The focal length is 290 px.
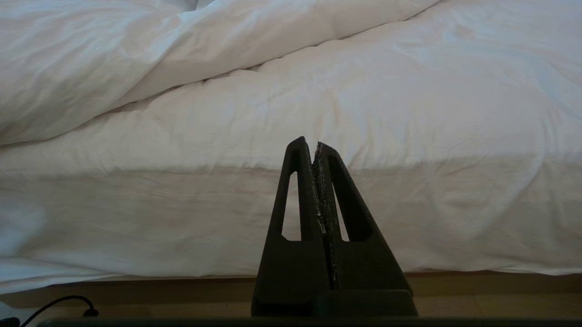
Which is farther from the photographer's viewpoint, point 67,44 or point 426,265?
point 426,265

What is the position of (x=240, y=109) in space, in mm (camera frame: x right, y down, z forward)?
(-68, -76, 394)

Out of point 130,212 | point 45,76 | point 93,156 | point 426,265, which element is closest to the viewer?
point 45,76

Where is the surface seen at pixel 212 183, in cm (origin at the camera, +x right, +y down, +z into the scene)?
(-10.1, 2.1, 37.8)

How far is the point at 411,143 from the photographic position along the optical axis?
0.370m

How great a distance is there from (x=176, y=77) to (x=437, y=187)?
376mm

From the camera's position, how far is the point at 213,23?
427 millimetres

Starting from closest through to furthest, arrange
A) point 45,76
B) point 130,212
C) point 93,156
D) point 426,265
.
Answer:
point 45,76 → point 93,156 → point 130,212 → point 426,265

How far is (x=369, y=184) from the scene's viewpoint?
1.226 feet

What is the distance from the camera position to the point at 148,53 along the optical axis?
372mm

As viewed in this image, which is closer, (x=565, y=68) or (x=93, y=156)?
(x=93, y=156)

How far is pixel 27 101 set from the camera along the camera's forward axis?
331 mm

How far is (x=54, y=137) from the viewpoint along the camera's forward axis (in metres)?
0.378

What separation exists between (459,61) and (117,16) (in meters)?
0.528

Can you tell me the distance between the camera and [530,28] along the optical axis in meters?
0.577

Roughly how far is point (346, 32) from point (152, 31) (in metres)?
0.339

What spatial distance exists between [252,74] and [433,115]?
26.7cm

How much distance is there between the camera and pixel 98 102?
36.8 centimetres

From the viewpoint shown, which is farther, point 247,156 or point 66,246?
point 66,246

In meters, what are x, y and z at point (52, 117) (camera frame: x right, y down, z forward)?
(-0.287, -0.059, 0.353)

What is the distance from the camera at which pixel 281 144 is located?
37.1 cm

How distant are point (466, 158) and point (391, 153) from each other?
0.320 feet

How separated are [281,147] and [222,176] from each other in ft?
0.273
